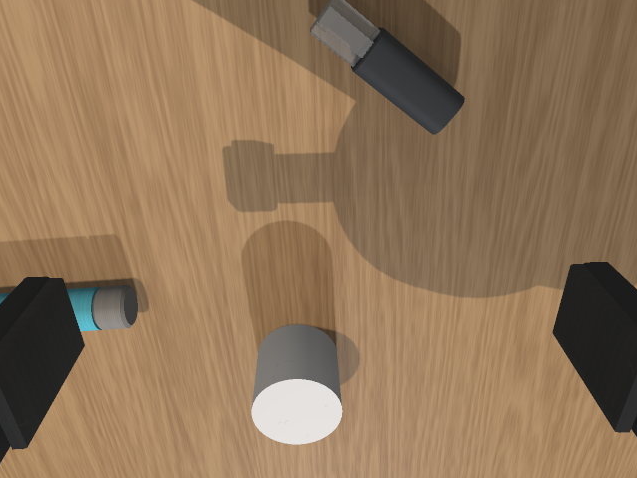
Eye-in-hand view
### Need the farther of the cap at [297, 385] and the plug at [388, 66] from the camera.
That's the cap.

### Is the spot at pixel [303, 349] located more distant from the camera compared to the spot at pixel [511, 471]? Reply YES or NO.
NO.

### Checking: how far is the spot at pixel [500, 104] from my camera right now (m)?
I'd estimate 0.154 m.

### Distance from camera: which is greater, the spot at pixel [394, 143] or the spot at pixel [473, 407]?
That's the spot at pixel [473, 407].

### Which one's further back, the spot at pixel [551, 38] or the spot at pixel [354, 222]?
Probably the spot at pixel [354, 222].

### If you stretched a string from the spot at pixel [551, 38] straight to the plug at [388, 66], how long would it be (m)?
Just about 0.050 m.

